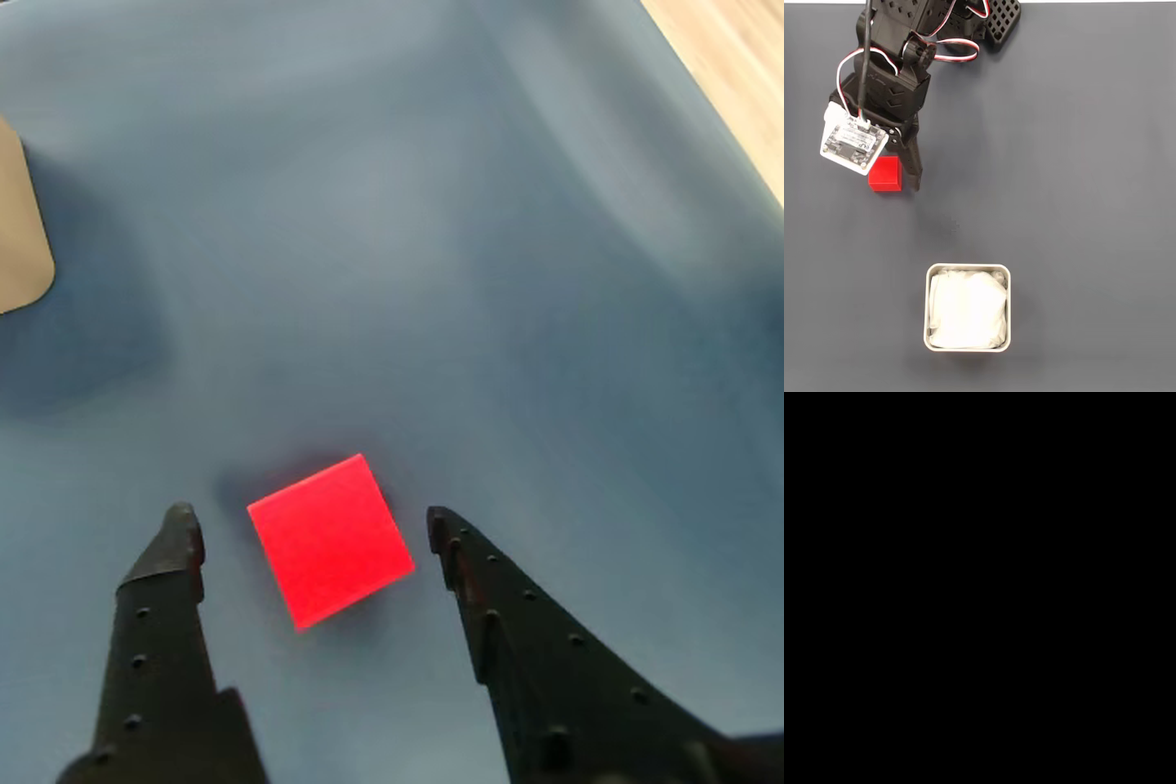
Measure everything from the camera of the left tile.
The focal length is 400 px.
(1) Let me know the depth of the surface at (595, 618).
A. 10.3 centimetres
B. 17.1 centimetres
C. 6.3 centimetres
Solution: B
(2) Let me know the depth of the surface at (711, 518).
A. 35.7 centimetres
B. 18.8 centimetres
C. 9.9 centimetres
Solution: B
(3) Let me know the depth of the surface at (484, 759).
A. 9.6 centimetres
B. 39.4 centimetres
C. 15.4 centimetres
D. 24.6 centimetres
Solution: C
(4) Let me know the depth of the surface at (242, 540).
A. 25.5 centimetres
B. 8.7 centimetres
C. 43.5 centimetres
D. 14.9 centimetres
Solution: D
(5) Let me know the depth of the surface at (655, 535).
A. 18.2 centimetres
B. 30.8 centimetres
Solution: A
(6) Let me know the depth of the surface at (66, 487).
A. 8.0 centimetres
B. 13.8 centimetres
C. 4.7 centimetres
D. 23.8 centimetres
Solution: B
